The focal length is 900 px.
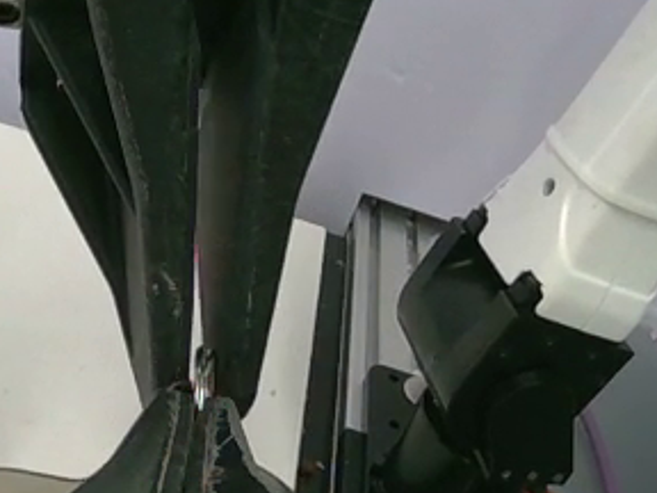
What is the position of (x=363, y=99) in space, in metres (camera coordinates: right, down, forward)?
(0.024, -0.105, 0.662)

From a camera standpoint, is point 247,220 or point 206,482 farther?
point 247,220

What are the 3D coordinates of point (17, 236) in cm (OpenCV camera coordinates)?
(-18.5, -0.6, 52.0)

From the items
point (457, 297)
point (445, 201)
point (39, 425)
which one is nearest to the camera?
point (457, 297)

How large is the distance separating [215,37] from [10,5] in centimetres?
5.8

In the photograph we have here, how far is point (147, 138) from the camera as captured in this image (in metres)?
0.136

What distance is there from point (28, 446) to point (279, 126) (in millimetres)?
302

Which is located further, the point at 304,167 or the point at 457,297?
the point at 457,297

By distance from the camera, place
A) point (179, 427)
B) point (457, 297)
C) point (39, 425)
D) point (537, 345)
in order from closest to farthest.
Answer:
point (179, 427)
point (537, 345)
point (457, 297)
point (39, 425)

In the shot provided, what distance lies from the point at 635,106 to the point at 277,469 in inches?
9.25

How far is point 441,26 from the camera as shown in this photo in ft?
2.082

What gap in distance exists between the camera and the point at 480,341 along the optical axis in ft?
1.151

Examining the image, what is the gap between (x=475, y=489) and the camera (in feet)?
1.308

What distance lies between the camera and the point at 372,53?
0.645m

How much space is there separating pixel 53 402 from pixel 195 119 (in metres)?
0.319

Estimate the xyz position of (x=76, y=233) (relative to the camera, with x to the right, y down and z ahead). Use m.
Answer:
(-0.155, -0.008, 0.542)

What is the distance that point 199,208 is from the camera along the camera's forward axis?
155 millimetres

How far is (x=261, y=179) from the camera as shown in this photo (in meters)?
0.146

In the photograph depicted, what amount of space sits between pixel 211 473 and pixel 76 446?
0.325m

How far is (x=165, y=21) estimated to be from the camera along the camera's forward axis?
12.8 centimetres

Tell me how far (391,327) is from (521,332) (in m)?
0.241

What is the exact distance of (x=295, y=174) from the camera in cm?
14.9

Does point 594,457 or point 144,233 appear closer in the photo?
point 144,233
